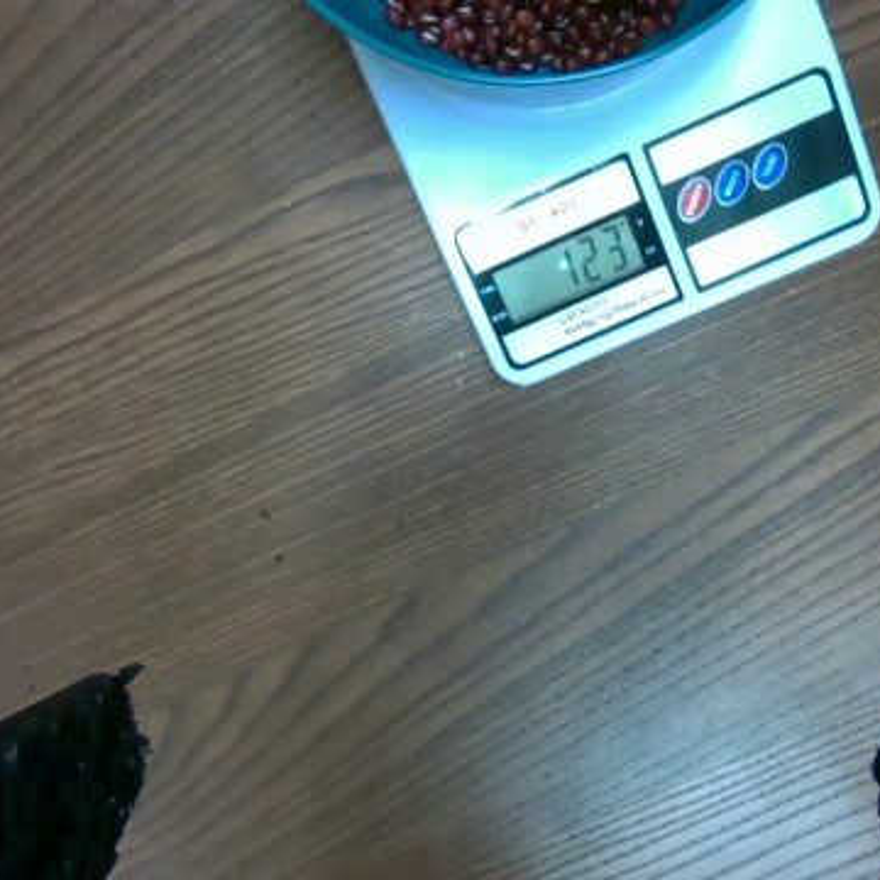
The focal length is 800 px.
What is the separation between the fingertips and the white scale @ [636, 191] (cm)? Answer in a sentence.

Measured from the fingertips, the white scale @ [636, 191] is 22.7 cm away.

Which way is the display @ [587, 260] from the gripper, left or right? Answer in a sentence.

To grasp the display @ [587, 260], the jaws have to slide right.

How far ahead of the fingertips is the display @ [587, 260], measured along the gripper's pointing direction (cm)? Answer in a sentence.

In the gripper's forward direction, the gap from the tips to the display @ [587, 260] measures 21.7 cm.

